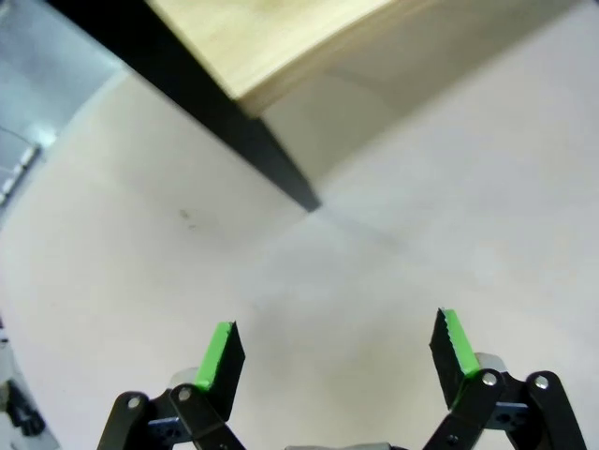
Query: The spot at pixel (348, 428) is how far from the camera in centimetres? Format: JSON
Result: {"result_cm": 22.4}
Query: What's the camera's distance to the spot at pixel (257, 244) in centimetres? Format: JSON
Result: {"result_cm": 25.0}
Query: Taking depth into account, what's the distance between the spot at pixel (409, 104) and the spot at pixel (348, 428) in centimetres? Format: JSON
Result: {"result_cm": 25.2}
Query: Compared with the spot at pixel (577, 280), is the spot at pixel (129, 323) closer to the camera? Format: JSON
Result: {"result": false}
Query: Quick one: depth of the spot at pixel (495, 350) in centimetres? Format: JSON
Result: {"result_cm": 21.1}
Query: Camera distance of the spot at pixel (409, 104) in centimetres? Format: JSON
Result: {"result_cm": 24.0}
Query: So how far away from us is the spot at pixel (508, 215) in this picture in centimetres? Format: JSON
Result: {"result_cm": 21.9}
